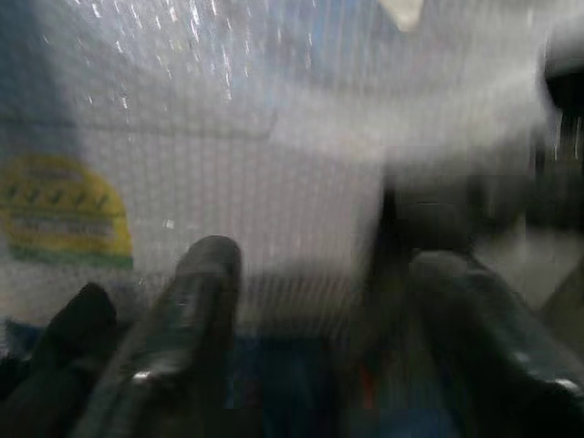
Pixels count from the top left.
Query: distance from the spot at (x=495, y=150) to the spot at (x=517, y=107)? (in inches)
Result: I get 1.2 in.
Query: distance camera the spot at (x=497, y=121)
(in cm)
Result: Around 25.5 cm.
